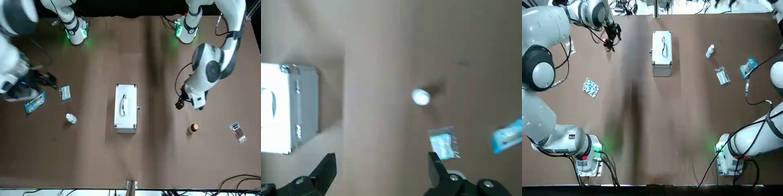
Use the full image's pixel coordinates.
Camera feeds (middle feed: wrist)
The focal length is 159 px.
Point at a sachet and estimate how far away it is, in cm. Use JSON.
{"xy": [445, 145], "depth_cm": 55.9}
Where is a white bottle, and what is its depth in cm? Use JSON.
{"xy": [421, 97], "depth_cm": 45.6}
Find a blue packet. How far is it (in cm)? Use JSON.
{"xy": [507, 136], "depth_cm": 53.7}
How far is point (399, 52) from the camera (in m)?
0.528
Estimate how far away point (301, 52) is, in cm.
54.7
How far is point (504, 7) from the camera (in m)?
0.491
